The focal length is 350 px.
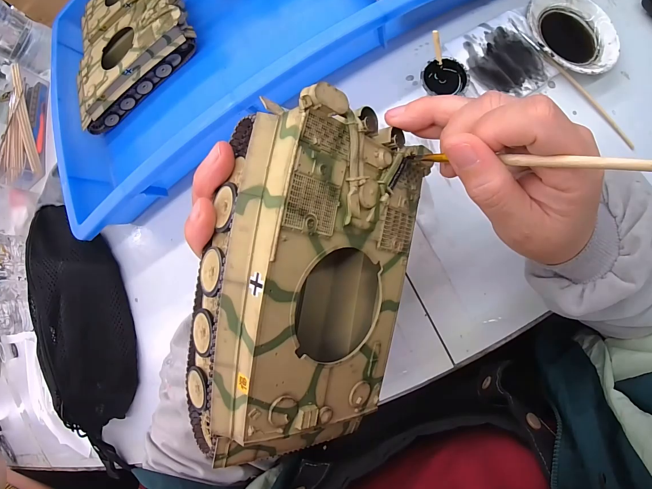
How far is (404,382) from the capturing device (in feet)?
0.905

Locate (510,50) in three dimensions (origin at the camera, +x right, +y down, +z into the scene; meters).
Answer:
(0.158, -0.167, 0.239)

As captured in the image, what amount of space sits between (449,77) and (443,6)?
89 millimetres

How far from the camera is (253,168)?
0.137 metres

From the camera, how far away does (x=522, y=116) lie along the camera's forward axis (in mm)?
104

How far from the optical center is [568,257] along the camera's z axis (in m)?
0.154

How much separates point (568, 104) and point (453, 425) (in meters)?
0.273

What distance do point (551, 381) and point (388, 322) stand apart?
14.9 centimetres

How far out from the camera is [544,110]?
9.8cm

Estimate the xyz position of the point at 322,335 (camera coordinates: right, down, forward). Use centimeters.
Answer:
(-0.3, 5.4, 20.3)

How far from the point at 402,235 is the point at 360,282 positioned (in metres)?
0.034

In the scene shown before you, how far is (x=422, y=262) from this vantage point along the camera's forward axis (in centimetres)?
27.2

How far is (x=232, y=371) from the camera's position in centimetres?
13.5

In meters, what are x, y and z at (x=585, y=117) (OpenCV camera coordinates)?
(0.226, -0.107, 0.228)

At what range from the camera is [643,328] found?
0.585 feet

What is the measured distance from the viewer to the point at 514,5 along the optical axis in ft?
0.794
